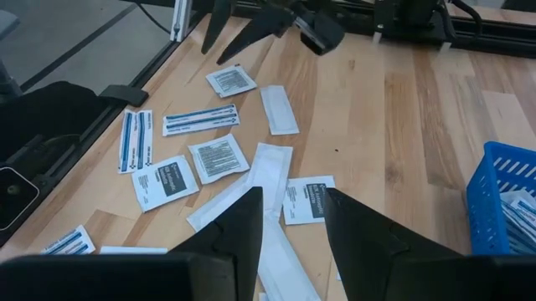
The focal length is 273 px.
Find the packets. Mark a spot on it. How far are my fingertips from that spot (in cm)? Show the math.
Where the fingertips would meet: at (295, 197), depth ≈ 10.9 cm
Packets: at (219, 156), depth ≈ 29.3 cm
Ahead = object depth - fingertip depth = 29.3 - 10.9 = 18.4 cm
Right of the fingertips ≈ -6.3 cm
Down from the fingertips ≈ -1.3 cm
Total distance = √(ahead² + right² + down²) = √(18.4² + (-6.3)² + (-1.3)²) = 19.5 cm
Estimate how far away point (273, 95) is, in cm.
35.9
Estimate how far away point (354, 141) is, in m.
0.314
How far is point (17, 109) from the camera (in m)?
0.326
